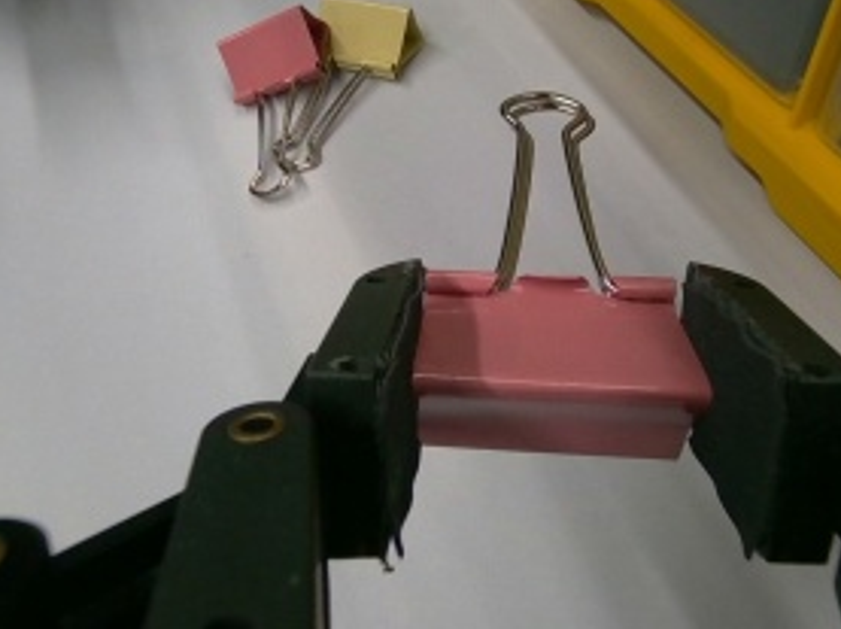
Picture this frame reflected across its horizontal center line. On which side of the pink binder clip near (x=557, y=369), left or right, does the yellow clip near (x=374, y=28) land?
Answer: left
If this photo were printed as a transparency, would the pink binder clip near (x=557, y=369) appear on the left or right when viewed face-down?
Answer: left
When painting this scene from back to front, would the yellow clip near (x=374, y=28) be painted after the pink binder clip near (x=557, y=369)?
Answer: no
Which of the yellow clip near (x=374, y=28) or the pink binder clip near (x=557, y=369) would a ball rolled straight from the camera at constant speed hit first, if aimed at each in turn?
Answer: the pink binder clip
